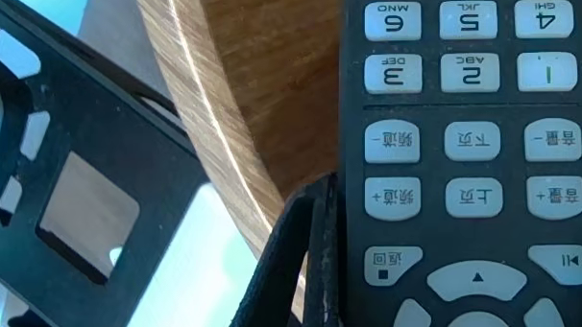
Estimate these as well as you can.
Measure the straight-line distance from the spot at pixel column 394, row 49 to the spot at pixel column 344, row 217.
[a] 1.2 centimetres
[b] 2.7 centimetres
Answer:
b
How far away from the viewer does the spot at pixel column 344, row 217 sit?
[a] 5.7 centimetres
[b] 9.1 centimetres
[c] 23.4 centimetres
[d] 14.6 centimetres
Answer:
b
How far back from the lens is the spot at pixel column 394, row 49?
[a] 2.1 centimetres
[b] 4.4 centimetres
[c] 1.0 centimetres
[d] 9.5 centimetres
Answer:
d
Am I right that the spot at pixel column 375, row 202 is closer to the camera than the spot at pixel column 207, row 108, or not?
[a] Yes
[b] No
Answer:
a
